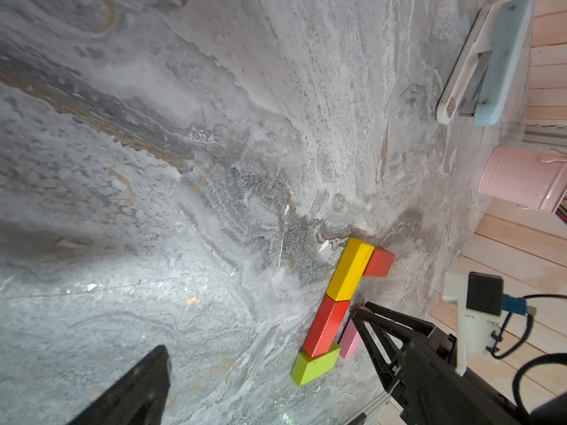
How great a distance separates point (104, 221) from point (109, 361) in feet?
0.240

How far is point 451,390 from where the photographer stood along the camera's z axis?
0.069 metres

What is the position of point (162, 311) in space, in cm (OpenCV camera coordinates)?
(-6.7, 5.1, 13.2)

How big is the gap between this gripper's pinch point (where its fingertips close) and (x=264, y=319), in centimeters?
10.2

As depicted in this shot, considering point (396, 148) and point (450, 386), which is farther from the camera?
point (396, 148)

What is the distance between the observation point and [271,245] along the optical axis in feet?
0.548

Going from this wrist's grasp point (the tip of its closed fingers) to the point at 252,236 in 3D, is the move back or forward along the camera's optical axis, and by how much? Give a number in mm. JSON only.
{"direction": "forward", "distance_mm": 59}

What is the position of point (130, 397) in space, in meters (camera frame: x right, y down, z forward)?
(-0.043, 0.049, 0.067)

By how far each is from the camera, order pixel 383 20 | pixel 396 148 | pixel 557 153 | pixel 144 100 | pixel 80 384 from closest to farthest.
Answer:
pixel 144 100, pixel 80 384, pixel 383 20, pixel 396 148, pixel 557 153

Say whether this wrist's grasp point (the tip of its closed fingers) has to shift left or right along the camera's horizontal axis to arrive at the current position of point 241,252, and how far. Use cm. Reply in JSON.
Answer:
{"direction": "left", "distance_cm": 2.8}

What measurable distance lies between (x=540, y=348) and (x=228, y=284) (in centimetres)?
77.3

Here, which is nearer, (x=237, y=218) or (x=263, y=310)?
(x=237, y=218)

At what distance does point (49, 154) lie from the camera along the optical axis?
0.278 ft

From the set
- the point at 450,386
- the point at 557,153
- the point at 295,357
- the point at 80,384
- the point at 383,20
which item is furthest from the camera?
the point at 557,153

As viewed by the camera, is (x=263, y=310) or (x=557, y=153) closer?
(x=263, y=310)

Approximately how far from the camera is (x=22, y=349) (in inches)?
3.88

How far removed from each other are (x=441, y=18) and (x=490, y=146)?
33.1 cm

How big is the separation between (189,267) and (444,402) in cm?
12.2

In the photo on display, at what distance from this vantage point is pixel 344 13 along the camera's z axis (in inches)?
5.46

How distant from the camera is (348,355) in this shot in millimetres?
290

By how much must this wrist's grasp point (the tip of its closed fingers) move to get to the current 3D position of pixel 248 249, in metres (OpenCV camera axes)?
(-0.024, -0.029, 0.061)

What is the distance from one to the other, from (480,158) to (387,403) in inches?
27.81

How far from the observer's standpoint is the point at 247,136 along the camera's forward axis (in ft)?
0.419

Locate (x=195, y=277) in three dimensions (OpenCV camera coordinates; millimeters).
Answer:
(-51, 35, 138)

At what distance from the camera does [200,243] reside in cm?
13.2

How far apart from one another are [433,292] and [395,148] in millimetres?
485

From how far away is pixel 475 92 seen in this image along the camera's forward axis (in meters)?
0.226
